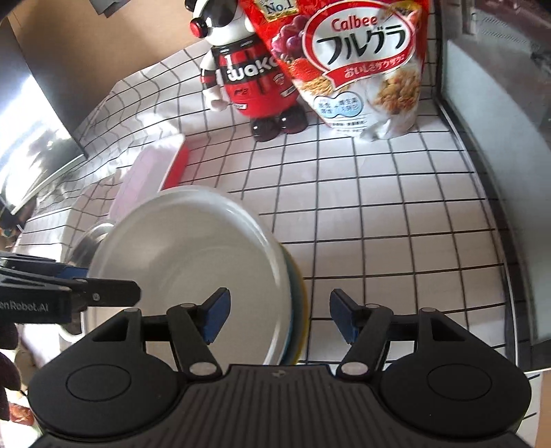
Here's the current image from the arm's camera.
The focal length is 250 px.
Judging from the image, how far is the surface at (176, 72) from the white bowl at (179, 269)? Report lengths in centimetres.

38.9 cm.

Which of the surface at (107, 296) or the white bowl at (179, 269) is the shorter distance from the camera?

The surface at (107, 296).

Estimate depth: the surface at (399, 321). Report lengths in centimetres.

7.7 cm.

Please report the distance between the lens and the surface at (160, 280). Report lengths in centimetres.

16.7 cm.

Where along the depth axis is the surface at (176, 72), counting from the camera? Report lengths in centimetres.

37.1 cm.

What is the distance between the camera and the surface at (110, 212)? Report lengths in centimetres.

35.0 cm.

